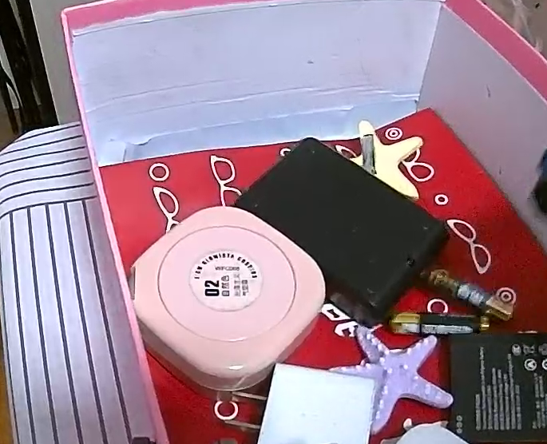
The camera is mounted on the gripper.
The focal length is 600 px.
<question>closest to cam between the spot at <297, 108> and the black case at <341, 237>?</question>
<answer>The black case at <341, 237>.</answer>
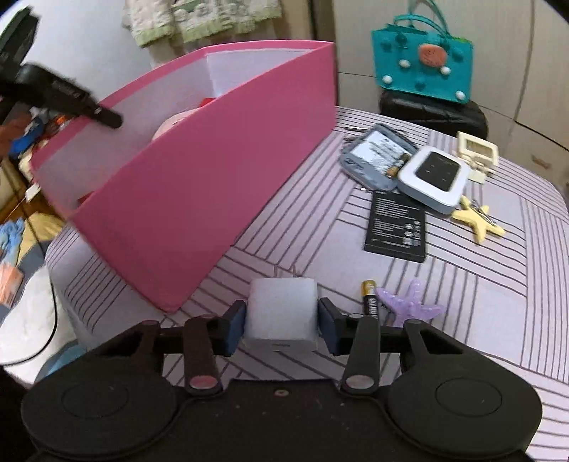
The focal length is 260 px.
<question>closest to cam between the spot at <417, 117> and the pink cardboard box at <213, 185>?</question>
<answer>The pink cardboard box at <213, 185>.</answer>
